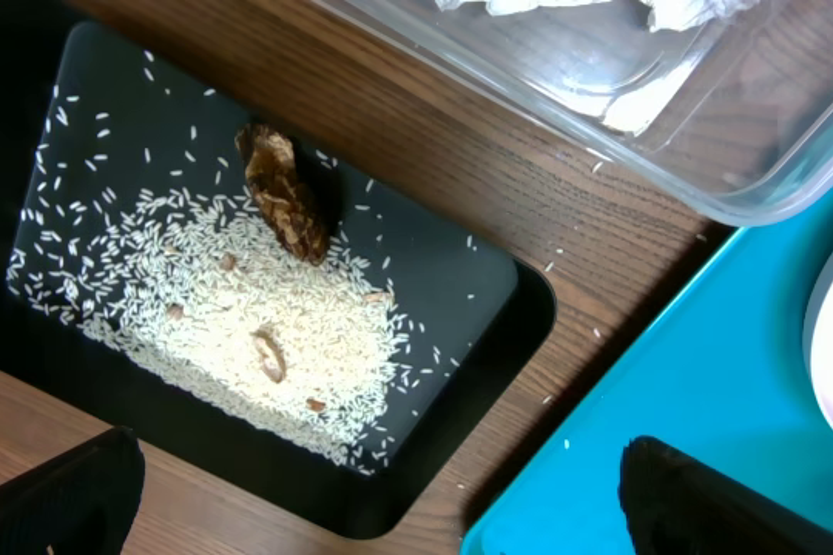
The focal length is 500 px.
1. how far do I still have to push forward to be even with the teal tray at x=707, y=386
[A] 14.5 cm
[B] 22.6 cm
A
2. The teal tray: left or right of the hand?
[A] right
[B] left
A
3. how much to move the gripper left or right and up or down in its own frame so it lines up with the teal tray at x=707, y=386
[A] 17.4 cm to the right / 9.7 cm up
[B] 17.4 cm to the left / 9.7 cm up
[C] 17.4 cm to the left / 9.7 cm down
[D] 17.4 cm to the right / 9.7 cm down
D
